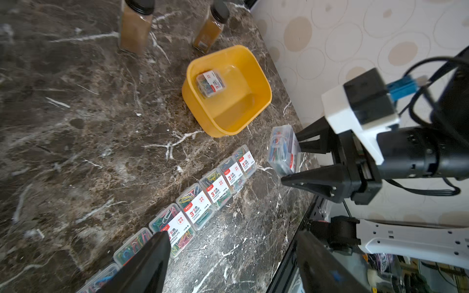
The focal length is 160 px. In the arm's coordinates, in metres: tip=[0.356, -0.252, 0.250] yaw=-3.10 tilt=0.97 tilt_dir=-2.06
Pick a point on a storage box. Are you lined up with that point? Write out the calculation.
Storage box: pixel (228, 119)
Where the gripper would land, going straight down: (148, 216)
Offset right in the image ~ 0.157 m
Offset up in the image ~ 0.216 m
Image right, in the arm's axes = (cos(yaw), sin(yaw)) = (cos(-3.10), sin(-3.10)) = (-0.999, -0.042)
Image up, in the arm's axes = (-sin(yaw), cos(yaw)) = (0.042, -0.999)
Move = offset right * image right + offset up * image up = 0.157 * (-0.999, -0.042) + 0.216 * (0.042, -0.999) = (-0.148, -0.222) m
Goal = tip + move = (0.356, -0.252) + (-0.148, -0.222) = (0.208, -0.474) m
Distance to move = sqrt((-0.148)**2 + (-0.222)**2) = 0.267 m
Lined up (within 0.02 m)? 0.267 >= 0.02, so no
